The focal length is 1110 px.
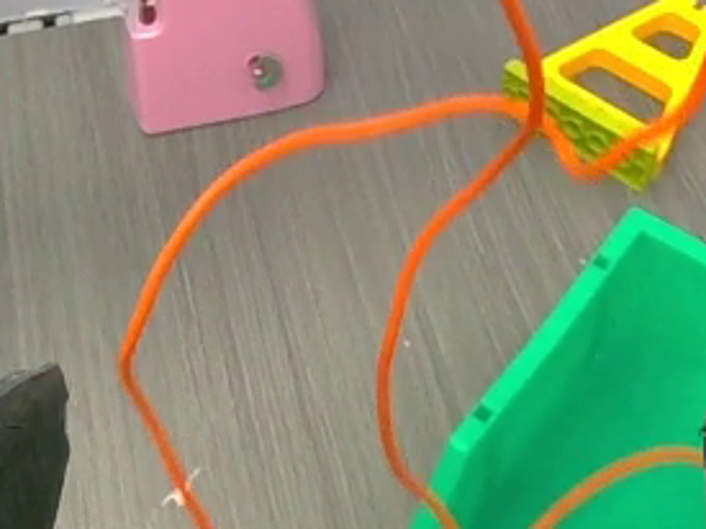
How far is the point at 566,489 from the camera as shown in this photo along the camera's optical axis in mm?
488

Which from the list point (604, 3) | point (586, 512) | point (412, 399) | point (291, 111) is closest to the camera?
point (586, 512)

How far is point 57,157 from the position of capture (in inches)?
24.32

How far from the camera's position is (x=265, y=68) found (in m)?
0.607

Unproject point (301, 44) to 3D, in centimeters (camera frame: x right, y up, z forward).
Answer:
(-2.7, 11.9, 60.5)

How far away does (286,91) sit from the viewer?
623mm

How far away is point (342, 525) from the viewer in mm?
486

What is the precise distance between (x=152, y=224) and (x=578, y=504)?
0.262 meters

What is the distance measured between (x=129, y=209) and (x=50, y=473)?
1.501 feet

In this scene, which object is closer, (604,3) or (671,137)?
(671,137)

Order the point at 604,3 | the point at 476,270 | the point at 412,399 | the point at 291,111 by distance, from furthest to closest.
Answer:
1. the point at 604,3
2. the point at 291,111
3. the point at 476,270
4. the point at 412,399

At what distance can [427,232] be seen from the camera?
57.0 centimetres

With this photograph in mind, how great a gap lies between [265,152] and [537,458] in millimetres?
224

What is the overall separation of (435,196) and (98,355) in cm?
19.2

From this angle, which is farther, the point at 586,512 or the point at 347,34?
the point at 347,34

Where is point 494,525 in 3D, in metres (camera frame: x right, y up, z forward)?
(0.062, -0.114, 0.481)

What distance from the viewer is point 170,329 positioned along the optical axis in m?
0.549

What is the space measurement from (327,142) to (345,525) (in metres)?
0.224

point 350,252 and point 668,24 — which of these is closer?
point 350,252

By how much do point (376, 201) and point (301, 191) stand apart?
4.1cm

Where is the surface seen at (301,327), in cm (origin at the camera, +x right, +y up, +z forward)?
(-2.5, -3.1, 54.8)

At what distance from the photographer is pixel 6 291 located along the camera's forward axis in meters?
0.566

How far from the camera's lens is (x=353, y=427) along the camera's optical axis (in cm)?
51.4
